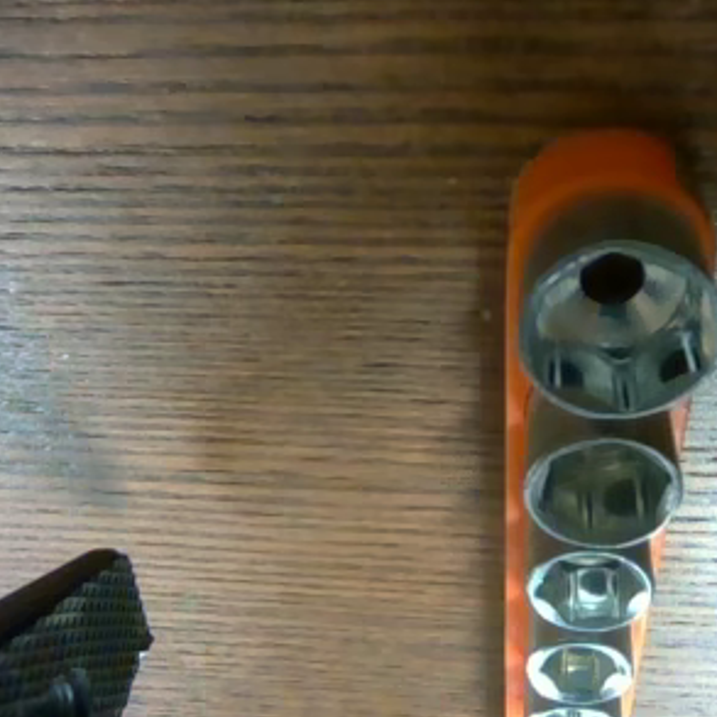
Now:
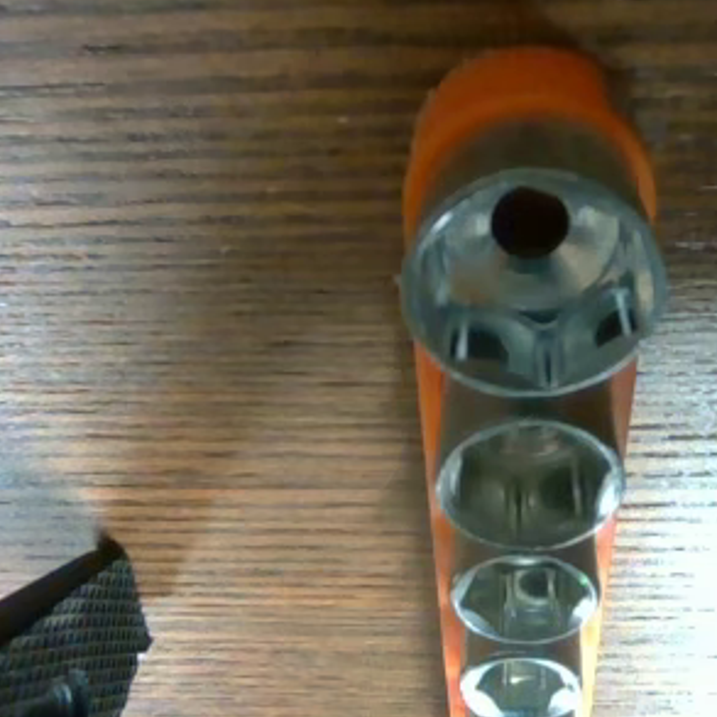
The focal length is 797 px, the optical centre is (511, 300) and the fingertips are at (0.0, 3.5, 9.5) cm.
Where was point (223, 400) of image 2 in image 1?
[326, 411]
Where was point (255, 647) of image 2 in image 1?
[329, 634]
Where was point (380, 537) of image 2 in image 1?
[451, 538]
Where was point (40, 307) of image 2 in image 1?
[180, 326]
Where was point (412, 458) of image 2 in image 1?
[486, 469]
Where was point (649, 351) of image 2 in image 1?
[702, 383]
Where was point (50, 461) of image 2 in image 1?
[170, 458]
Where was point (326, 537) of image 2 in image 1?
[403, 536]
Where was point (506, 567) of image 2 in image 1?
[569, 566]
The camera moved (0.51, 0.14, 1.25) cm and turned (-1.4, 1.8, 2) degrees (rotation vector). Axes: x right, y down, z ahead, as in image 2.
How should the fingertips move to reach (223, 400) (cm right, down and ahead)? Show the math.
Match in image 1: (326, 411)
Lens distortion: small
With the camera's turn undone = (326, 411) rotated by (1.4, -1.8, -2) degrees = (304, 399)
Disparity in x = 304 - 223 = 81 px
Pixels from centre = 304 - 511 = -207 px
Depth = (focal length * move right - pixels from centre * move ahead) / disparity = (797 * 0.51 - (-207) * 1.25) / 81 = (406.47 - (-258.75)) / 81 = 665.22 / 81 = 8.2 cm
Right of the camera = (x - centre x) * depth / focal length = (223 - 511) * 8.2 / 797 = -3.0 cm
Down from the camera = (y - centre y) * depth / focal length = (400 - 300) * 8.2 / 797 = 1.0 cm
From the fingertips = (right, down, depth) - fingertips = (-3.0, 1.0, 8.2) - (0.0, 3.5, 9.5) = (-3.0, -2.5, -1.3) cm
Between the fingers? no
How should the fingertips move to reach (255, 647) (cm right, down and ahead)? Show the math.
Match in image 1: (329, 634)
Lens distortion: small
With the camera's turn undone = (329, 634) rotated by (1.4, -1.8, -2) degrees = (316, 620)
Disparity in x = 316 - 255 = 61 px
Pixels from centre = 316 - 511 = -195 px
Depth = (focal length * move right - pixels from centre * move ahead) / disparity = (797 * 0.51 - (-195) * 1.25) / 61 = (406.47 - (-243.75)) / 61 = 650.22 / 61 = 10.7 cm
Right of the camera = (x - centre x) * depth / focal length = (255 - 511) * 10.7 / 797 = -3.4 cm
Down from the camera = (y - centre y) * depth / focal length = (647 - 300) * 10.7 / 797 = 4.7 cm
From the fingertips = (right, down, depth) - fingertips = (-3.4, 4.7, 10.7) - (0.0, 3.5, 9.5) = (-3.4, 1.2, 1.2) cm
Between the fingers? maybe
